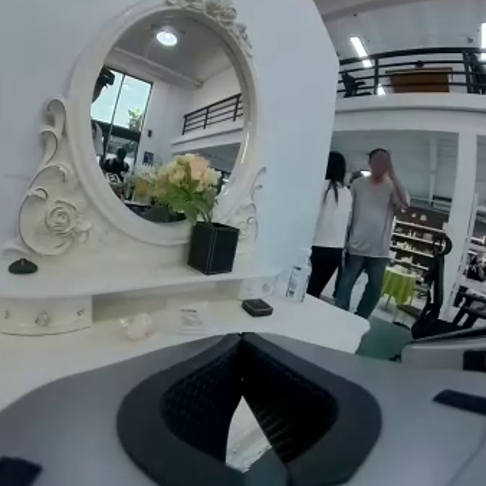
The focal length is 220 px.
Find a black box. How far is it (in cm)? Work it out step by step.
Pixel: (213, 243)
Edge pixels: (208, 274), (217, 223)
Apparent size = sqrt((217 - 208)^2 + (274 - 223)^2) = 52 px
True size: about 12.6 cm
Depth = focal length * true size / apparent size = 220 * 12.6 / 52 = 53.3 cm
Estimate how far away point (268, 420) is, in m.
0.082
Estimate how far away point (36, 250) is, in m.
0.344
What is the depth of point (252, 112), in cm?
64.2
